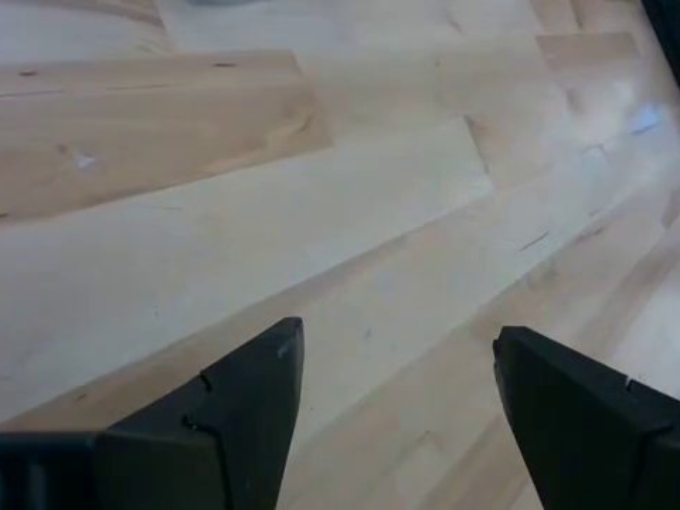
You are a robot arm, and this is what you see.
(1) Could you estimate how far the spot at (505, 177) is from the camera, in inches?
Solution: 10.8 inches or so.
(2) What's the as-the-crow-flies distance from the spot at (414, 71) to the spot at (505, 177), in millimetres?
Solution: About 85 millimetres, straight-line.
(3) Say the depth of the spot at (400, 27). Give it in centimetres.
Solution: Roughly 24.1 centimetres.
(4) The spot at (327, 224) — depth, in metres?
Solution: Depth: 0.187 metres.
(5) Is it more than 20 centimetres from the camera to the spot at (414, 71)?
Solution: Yep.
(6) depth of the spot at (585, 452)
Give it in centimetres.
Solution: It's 6.9 centimetres away.
